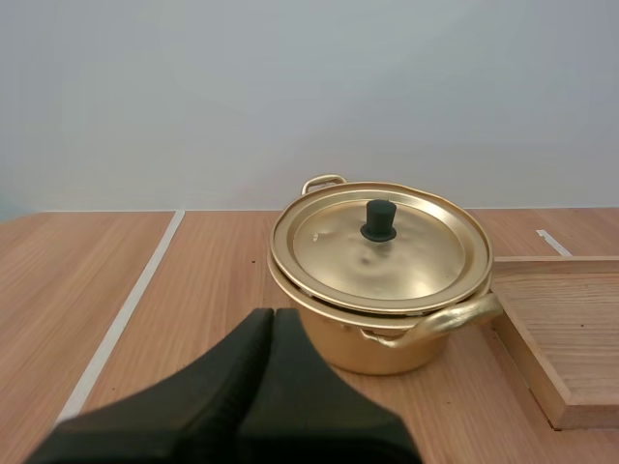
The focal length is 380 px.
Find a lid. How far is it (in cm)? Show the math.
Location: (407, 251)
Endpoints: (273, 232), (490, 264)
Span in pixels = √((490 − 273)² + (264 − 232)²) = 219 px
Real span ≈ 16.5 cm
Depth = focal length × real span ÷ span in pixels = 380 × 16.5 ÷ 219 = 28.6 cm
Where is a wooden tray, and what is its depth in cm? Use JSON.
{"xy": [557, 329], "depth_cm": 30.3}
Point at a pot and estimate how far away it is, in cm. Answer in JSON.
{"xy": [383, 265], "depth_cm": 26.5}
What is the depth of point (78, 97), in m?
0.417
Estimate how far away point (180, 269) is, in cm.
38.5
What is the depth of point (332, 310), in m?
0.235
